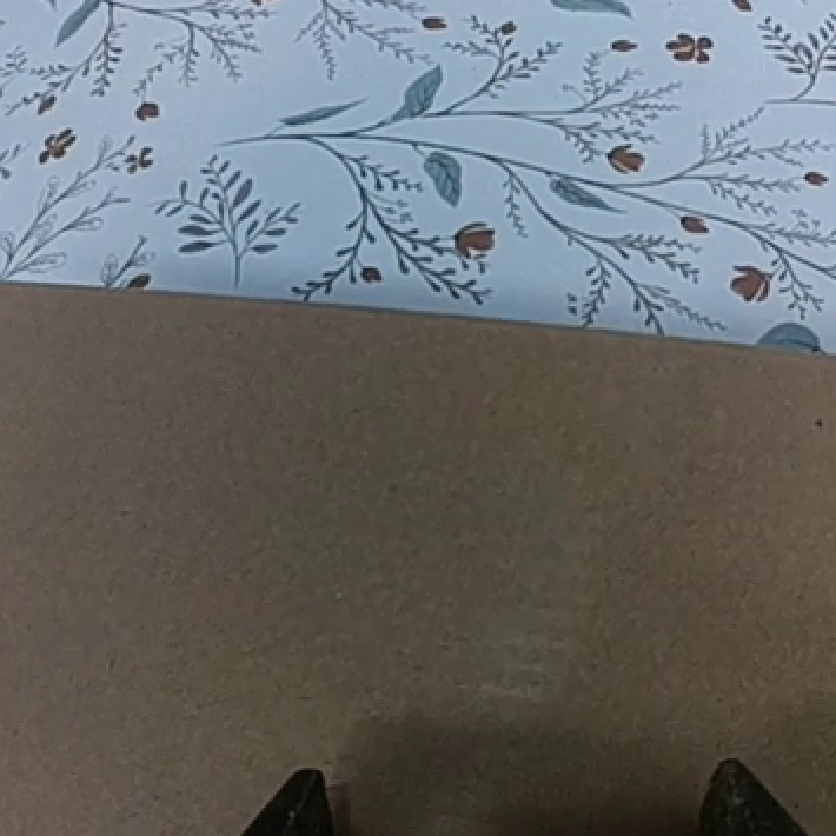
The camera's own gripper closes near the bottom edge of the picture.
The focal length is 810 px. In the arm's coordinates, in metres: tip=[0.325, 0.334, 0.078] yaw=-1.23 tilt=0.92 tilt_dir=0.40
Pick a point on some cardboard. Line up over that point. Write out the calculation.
Cardboard: at (175, 549)
Going straight down, the gripper lands at: (518, 804)
Offset right in the picture ≈ -0.055 m
Offset up in the picture ≈ 0.037 m
Picture right, in the arm's axes = (cos(yaw), sin(yaw)) = (cos(-1.23), sin(-1.23)) = (0.334, -0.942)
Picture up, in the arm's axes = (-sin(yaw), cos(yaw)) = (0.942, 0.334)
Move = offset right × picture right + offset up × picture up = -0.055 × (0.334, -0.942) + 0.037 × (0.942, 0.334) = (0.016, 0.064) m
Goal = tip + move = (0.325, 0.334) + (0.016, 0.064) = (0.341, 0.398) m
Distance to move = √(0.016² + 0.064²) = 0.066 m
Lined up already (within 0.02 m)? 0.066 ≥ 0.02, so no
